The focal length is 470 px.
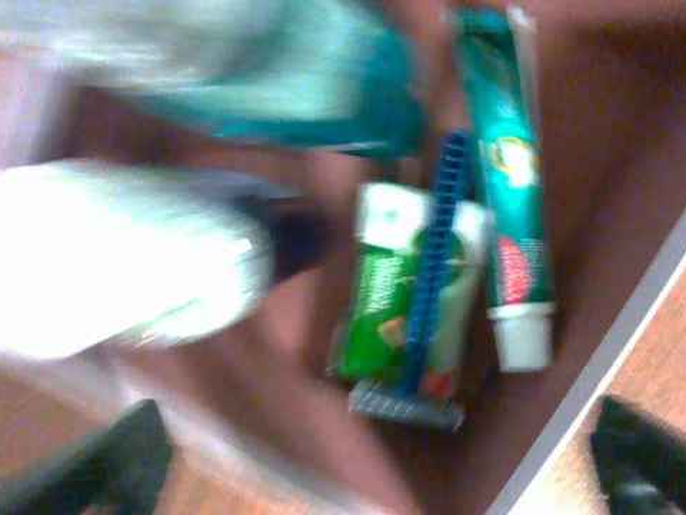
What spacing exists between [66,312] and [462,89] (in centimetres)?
17.1

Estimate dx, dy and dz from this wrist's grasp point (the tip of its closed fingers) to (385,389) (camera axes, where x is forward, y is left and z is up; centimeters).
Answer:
(10.3, -1.1, -2.3)

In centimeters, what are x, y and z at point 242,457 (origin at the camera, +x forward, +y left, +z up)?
(15.8, 3.3, -6.7)

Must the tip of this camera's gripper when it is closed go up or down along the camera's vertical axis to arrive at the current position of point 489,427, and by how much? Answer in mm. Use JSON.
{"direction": "down", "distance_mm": 35}

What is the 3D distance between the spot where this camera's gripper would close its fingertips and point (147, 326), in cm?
7.5

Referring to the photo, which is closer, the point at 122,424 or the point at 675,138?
the point at 122,424

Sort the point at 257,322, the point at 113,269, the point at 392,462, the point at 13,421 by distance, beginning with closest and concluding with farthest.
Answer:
the point at 113,269 < the point at 392,462 < the point at 257,322 < the point at 13,421

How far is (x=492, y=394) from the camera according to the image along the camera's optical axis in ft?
0.667

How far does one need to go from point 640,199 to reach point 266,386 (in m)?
0.163

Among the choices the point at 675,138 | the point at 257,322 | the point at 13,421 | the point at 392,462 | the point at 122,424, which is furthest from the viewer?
the point at 13,421

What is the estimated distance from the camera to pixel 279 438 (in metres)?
0.175

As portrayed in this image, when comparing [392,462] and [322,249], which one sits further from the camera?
[322,249]

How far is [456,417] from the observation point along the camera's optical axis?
19.6 centimetres

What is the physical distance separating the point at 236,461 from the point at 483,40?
18.1 centimetres

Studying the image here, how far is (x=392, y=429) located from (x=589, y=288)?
0.109m

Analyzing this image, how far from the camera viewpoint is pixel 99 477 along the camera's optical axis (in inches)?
2.90

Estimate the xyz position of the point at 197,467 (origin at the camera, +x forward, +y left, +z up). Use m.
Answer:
(0.273, 0.082, -0.120)

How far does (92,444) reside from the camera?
0.251ft

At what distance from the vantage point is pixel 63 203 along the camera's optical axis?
111 millimetres

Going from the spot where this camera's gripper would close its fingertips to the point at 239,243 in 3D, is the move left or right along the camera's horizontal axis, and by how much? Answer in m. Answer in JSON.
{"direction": "left", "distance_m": 0.036}

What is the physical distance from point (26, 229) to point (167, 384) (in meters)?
0.088

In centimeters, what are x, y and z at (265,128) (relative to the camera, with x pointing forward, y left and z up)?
(9.2, 1.5, 2.5)

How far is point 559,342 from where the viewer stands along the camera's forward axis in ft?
0.519

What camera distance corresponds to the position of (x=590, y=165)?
0.194m

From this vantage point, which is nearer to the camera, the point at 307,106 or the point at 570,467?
the point at 307,106

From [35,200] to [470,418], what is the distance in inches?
7.43

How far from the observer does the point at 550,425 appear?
0.436 ft
